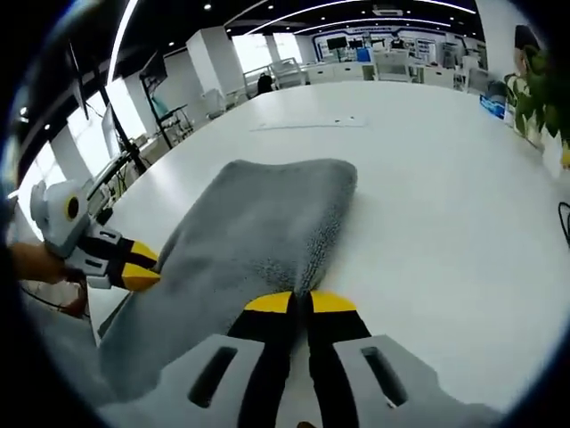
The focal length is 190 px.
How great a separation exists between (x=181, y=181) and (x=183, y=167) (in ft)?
0.301

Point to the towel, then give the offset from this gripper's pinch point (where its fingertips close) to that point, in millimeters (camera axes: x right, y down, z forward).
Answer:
(254, 223), offset (-48, -41, 41)

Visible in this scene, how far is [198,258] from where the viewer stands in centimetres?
16.0

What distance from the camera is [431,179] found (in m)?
0.172

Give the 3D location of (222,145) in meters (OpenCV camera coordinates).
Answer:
(-0.179, -0.154, 0.425)

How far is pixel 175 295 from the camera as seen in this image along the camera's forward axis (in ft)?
0.445

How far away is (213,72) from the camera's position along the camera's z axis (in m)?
3.143

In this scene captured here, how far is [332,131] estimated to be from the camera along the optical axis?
0.314 m

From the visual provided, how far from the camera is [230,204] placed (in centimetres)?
19.7

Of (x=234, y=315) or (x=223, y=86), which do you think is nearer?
(x=234, y=315)

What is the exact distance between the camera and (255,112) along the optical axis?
60.4 centimetres

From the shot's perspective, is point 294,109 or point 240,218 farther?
point 294,109

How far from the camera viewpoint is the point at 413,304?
98mm

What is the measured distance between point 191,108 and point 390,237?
5299 millimetres

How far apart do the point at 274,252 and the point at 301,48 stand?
7230 mm

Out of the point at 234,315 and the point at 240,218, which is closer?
the point at 234,315

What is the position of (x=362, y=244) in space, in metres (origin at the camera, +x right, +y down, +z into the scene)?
(0.056, 0.030, 0.146)

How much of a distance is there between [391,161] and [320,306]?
7.80 inches
